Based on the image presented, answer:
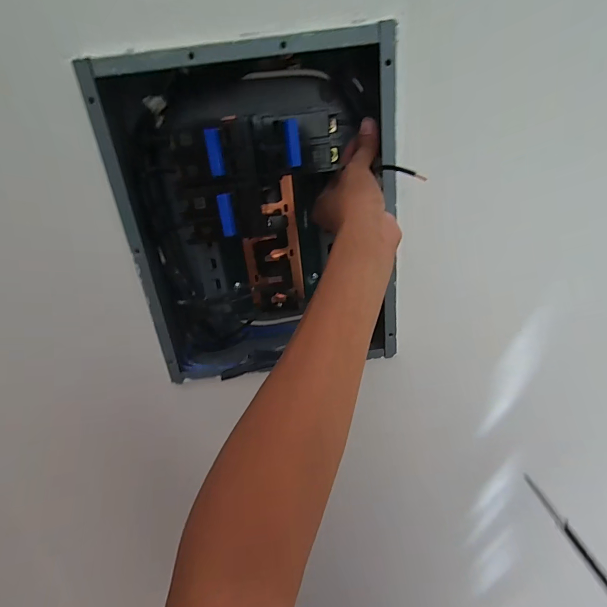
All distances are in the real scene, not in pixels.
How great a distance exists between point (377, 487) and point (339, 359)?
1.272 metres

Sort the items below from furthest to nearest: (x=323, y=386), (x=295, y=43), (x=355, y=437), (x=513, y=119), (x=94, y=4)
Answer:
(x=355, y=437) > (x=513, y=119) > (x=94, y=4) > (x=295, y=43) > (x=323, y=386)

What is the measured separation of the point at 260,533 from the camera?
19.3cm

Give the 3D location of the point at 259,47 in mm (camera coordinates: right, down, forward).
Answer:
(-35, -201, 283)

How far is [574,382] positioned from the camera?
6.106 ft

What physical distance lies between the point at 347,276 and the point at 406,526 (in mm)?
1330

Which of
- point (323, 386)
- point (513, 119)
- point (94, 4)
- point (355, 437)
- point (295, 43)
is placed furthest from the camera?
point (355, 437)

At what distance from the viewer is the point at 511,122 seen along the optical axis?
836 mm

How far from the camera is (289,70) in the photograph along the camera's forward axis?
334 millimetres

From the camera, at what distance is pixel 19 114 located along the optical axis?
384 millimetres

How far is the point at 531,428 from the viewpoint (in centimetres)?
194.1

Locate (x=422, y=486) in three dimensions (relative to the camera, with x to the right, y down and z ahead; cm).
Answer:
(42.6, 65.9, 129.5)

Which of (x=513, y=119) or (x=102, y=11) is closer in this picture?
(x=102, y=11)

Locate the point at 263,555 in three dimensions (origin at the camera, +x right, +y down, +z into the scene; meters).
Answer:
(-0.021, 0.132, 0.189)

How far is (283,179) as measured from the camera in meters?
0.382

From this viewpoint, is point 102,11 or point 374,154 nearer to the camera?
point 374,154

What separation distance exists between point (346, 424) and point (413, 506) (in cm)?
126.8

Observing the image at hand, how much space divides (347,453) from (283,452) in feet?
4.012

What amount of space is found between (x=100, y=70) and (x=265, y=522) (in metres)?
0.337

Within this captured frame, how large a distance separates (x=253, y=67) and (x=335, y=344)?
262 mm

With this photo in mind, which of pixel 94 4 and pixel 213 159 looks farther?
pixel 94 4

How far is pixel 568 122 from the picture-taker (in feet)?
2.395

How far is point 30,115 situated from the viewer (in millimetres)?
394
